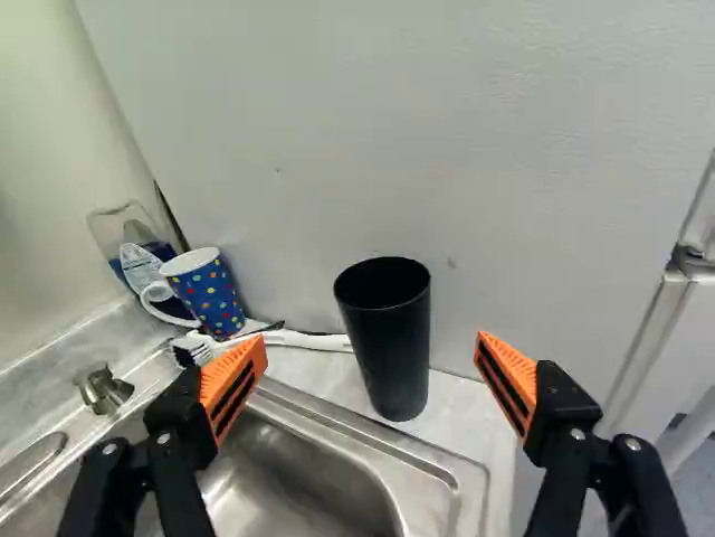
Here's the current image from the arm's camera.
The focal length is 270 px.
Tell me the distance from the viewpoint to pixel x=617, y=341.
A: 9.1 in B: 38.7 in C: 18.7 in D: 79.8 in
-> A: 9.1 in
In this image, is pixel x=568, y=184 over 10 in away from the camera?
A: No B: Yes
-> A: No
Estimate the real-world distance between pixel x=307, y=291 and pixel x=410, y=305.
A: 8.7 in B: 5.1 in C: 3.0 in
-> A: 8.7 in
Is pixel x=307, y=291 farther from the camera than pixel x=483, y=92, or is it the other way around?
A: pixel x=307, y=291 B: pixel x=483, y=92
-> A: pixel x=307, y=291
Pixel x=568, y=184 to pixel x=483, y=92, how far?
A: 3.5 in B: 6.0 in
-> A: 3.5 in
